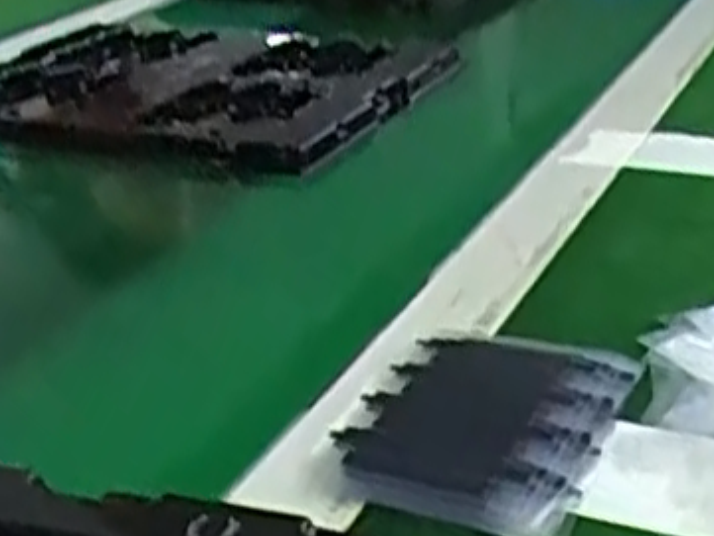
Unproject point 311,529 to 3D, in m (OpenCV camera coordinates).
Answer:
(-0.012, 0.070, 0.329)

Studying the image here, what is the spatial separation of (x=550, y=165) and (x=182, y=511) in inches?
12.26

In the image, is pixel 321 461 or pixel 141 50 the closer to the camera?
pixel 321 461

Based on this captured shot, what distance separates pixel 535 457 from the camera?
0.36 m

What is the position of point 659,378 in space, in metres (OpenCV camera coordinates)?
(0.100, 0.037, 0.400)

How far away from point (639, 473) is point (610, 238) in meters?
0.15

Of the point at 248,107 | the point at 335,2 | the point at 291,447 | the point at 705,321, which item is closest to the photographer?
the point at 291,447

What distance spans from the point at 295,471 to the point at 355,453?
0.02m

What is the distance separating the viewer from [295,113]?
0.67 meters

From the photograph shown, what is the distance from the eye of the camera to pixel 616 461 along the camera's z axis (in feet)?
1.19

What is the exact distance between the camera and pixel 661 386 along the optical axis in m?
0.40

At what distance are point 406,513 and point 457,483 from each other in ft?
0.06

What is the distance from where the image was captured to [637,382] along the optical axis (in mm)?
395

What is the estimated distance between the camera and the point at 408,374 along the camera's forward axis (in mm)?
401

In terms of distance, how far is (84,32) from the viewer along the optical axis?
85.4 centimetres

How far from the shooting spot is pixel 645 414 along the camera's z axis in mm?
384

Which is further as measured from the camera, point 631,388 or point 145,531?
point 631,388

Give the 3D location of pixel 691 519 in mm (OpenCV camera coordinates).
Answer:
(93, 70, 334)

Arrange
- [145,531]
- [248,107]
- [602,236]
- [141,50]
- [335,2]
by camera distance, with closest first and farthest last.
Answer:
[145,531] → [602,236] → [248,107] → [141,50] → [335,2]

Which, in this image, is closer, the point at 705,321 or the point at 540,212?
the point at 705,321

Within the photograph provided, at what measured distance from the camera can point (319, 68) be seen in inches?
30.92

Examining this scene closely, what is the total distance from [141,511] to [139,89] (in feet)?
1.40

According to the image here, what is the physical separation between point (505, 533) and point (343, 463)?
5.5 cm
